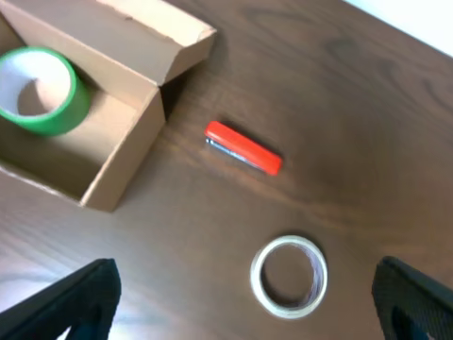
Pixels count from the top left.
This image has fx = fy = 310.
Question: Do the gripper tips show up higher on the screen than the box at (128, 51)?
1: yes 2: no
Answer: 2

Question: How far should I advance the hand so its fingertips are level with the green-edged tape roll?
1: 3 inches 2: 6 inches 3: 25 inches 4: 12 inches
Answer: 4

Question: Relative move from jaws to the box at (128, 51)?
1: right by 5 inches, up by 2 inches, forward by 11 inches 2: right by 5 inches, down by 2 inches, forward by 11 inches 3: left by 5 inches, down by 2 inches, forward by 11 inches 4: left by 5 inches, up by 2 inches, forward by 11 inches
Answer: 4

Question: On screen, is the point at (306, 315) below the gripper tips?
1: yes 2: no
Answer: 1

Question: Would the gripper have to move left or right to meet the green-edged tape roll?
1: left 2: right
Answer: 1

